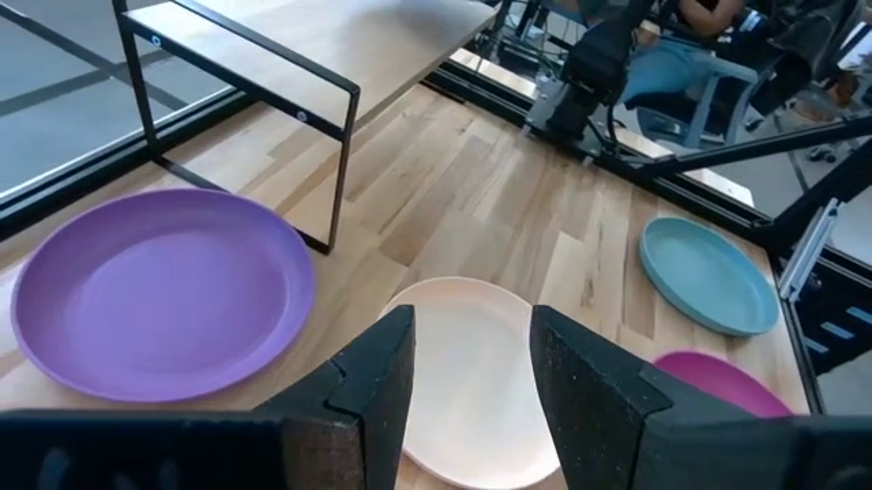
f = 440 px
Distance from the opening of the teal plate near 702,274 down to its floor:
1.6 centimetres
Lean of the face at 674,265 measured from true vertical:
89°
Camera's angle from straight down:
46°
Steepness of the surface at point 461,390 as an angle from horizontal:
1°
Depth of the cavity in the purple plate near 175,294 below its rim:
2.4 centimetres
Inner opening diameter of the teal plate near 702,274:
17.8 centimetres
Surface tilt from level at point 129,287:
2°
